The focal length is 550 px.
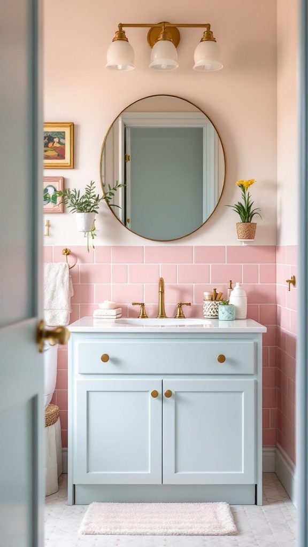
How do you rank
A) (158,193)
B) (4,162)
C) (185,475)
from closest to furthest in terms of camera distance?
(4,162) < (185,475) < (158,193)

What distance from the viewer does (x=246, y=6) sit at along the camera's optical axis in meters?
3.12

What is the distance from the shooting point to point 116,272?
3166 mm

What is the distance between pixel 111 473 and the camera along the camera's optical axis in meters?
2.65

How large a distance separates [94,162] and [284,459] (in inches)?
77.1

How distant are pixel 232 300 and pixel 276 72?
1.32m

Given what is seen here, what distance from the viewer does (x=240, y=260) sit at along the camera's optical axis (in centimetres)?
316

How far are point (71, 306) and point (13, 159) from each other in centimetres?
204

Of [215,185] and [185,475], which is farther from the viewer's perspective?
[215,185]

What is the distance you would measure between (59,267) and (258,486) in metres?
1.55

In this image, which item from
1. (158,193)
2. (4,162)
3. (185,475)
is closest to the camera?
(4,162)

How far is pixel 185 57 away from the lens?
3129mm

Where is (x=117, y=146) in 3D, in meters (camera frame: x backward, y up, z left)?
(-3.12, 0.72, 0.21)

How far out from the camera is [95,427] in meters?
2.66

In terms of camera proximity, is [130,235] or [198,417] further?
[130,235]

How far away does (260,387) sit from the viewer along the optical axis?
266 centimetres

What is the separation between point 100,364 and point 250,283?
3.37 feet

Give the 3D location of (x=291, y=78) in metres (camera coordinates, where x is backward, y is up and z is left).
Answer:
(-2.82, 1.00, -0.71)

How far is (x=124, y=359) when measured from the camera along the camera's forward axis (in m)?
2.67

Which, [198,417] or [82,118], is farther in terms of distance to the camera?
[82,118]

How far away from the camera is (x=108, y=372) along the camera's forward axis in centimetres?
267

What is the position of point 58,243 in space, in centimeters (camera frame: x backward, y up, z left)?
(-317, 17, 55)

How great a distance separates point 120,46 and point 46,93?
0.52 metres
